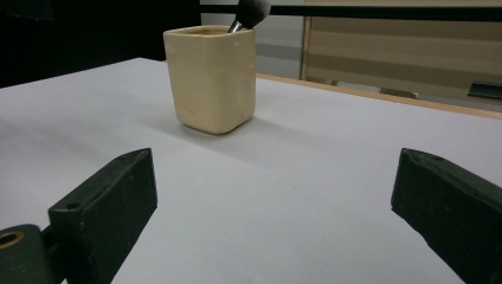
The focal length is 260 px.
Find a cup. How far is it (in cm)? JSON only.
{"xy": [210, 55], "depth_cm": 24.8}
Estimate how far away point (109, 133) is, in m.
0.31
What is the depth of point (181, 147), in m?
0.28
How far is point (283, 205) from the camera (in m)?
0.20
